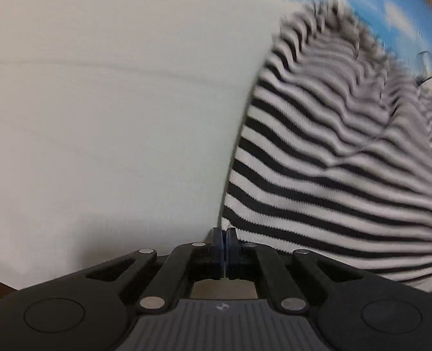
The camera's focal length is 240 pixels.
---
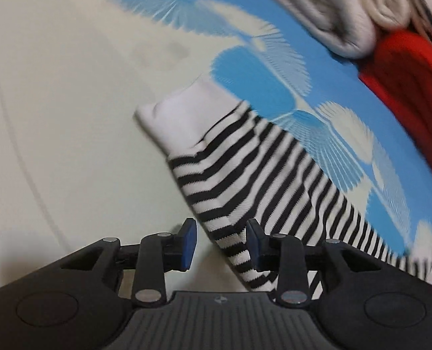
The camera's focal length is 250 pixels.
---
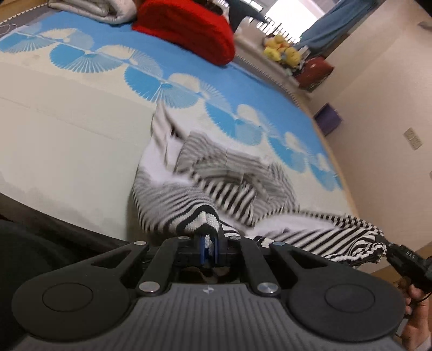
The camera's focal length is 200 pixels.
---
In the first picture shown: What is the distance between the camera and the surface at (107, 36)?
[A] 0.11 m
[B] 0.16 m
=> [B]
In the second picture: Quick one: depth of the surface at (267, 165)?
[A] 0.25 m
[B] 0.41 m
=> [A]
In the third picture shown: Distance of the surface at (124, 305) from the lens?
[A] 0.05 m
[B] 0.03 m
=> [A]
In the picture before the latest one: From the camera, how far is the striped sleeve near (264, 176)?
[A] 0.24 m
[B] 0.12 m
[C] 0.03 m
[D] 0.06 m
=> [A]
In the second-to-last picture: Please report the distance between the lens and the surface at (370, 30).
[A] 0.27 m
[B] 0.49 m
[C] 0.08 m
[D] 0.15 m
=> [B]
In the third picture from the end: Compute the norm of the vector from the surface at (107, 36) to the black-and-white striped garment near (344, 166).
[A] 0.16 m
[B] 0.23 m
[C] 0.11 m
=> [B]
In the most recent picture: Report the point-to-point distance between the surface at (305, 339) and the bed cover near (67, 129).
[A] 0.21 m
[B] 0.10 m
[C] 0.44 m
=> [C]
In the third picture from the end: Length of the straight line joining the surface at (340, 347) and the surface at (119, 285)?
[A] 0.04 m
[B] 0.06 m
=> [B]
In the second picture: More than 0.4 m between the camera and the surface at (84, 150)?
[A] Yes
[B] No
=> [B]
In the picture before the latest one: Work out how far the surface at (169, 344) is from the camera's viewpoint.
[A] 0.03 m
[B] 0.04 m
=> [B]
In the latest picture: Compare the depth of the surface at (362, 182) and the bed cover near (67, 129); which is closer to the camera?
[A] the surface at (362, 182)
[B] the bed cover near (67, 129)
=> [B]
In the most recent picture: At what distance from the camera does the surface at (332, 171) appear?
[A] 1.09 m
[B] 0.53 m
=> [A]
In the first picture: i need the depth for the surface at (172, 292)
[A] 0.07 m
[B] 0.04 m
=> [A]
